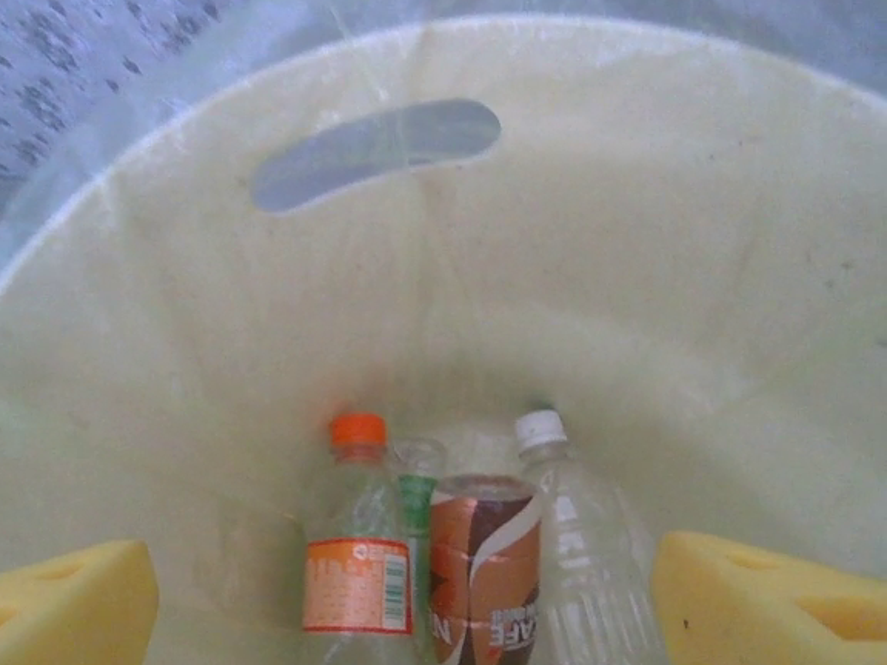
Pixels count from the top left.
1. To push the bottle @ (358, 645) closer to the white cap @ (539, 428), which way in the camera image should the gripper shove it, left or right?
right
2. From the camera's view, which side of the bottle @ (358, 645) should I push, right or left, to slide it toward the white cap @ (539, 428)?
left
